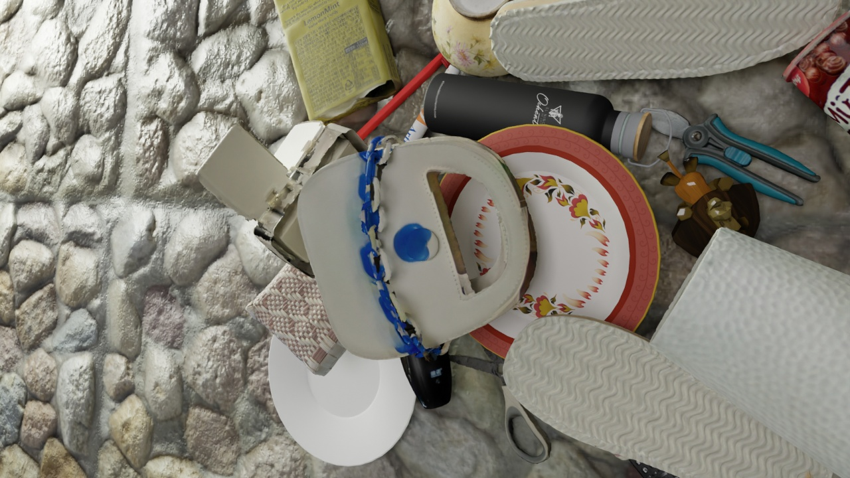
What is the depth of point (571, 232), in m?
0.560
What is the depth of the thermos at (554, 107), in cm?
57.4
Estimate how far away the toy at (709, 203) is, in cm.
50.3
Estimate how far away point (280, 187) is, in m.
0.558
